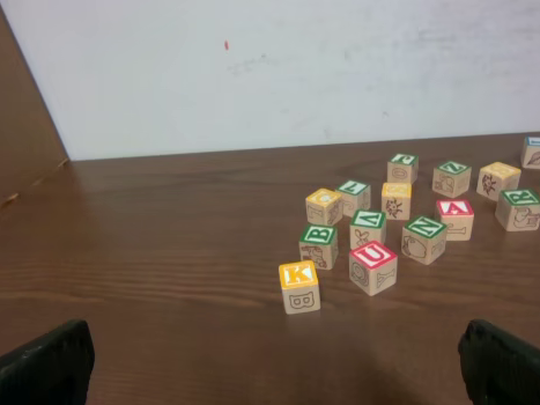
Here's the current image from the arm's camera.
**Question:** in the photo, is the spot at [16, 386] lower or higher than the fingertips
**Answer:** Lower.

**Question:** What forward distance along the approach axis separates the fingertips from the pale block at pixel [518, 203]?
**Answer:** About 25.1 centimeters.

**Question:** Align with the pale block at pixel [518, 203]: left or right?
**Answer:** Right.

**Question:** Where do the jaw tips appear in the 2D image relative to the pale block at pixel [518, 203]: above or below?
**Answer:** Below.

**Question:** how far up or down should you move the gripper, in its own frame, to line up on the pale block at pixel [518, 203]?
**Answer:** 7.9 centimeters down.

